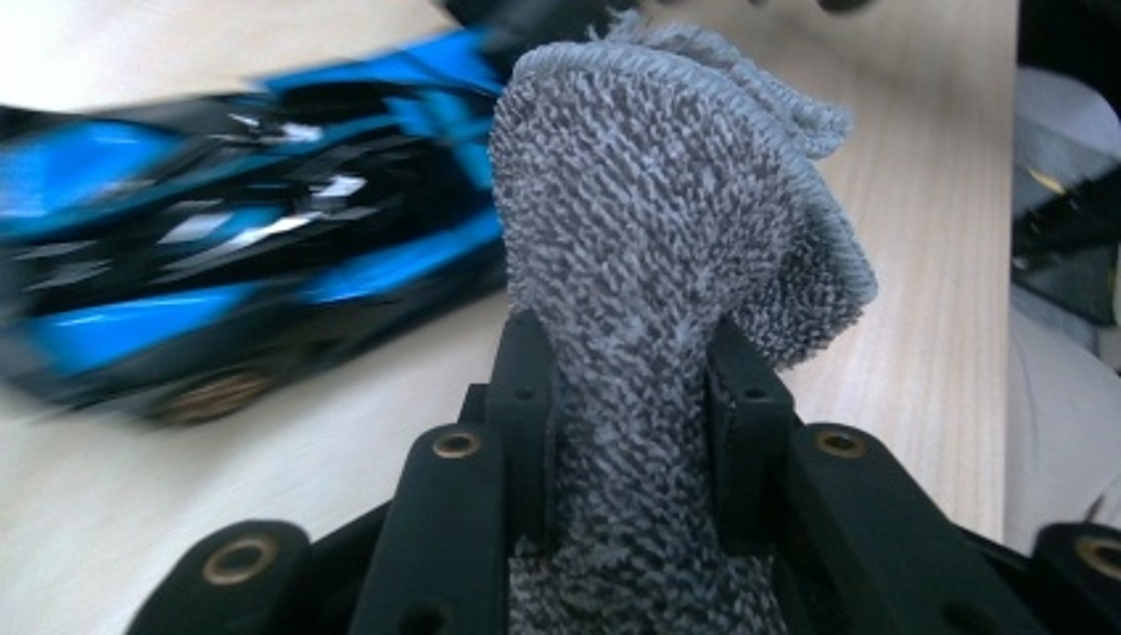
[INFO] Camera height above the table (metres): 0.139
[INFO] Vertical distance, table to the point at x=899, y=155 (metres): 0.000
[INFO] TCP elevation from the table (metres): 0.037
